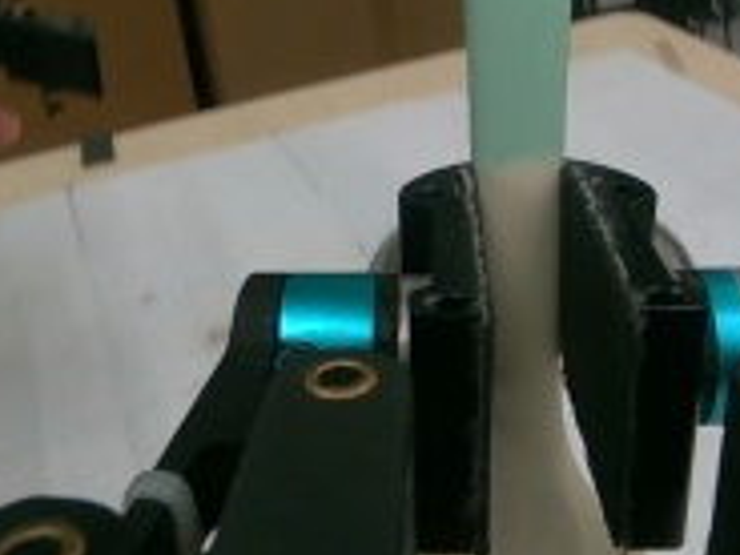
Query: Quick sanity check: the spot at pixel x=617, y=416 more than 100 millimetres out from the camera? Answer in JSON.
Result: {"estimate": false}
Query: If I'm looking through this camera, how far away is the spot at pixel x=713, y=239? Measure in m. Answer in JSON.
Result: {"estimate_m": 0.409}
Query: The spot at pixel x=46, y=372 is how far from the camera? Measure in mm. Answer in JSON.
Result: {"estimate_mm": 379}
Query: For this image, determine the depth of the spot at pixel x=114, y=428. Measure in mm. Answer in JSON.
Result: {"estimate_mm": 347}
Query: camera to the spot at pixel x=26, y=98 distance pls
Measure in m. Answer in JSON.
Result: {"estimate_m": 1.827}
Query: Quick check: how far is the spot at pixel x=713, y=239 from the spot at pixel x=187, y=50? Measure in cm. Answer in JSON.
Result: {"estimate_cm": 168.1}
